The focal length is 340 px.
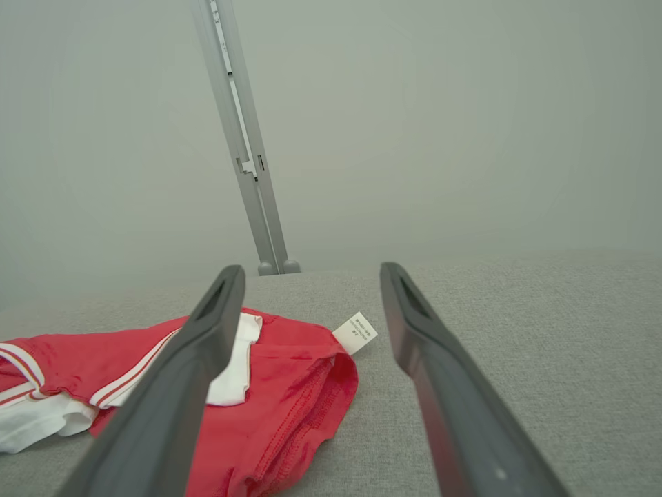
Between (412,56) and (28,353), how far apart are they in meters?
0.749

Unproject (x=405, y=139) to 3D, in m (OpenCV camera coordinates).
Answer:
(0.155, -0.226, 0.721)

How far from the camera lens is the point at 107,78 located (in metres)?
0.687

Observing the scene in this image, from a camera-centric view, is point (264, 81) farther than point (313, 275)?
Yes

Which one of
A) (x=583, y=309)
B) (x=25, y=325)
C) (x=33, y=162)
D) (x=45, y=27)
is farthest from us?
(x=33, y=162)

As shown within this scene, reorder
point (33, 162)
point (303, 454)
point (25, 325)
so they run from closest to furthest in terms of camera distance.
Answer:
point (303, 454) < point (25, 325) < point (33, 162)

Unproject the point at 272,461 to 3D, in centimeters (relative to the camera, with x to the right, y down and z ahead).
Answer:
(-3.5, 13.0, 20.4)

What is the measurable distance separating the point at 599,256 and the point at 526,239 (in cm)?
37.3

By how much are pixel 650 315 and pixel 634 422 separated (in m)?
0.144

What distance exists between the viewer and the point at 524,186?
2.462ft

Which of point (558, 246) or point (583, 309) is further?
point (558, 246)

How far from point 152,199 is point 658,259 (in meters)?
0.919

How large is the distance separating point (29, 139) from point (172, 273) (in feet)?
1.545

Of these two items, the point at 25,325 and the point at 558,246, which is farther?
the point at 558,246

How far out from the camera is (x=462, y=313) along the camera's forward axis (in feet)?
1.181

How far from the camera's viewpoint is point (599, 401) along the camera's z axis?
25.0cm

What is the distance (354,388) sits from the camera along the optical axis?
270 mm

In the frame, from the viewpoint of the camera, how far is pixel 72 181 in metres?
0.783

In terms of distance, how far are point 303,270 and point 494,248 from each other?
451 millimetres

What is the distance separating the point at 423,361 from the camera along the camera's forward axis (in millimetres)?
80

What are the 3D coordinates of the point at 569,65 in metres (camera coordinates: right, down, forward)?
(0.446, -0.341, 0.656)

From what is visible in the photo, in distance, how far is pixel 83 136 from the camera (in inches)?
29.07

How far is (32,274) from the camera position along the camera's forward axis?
891 millimetres
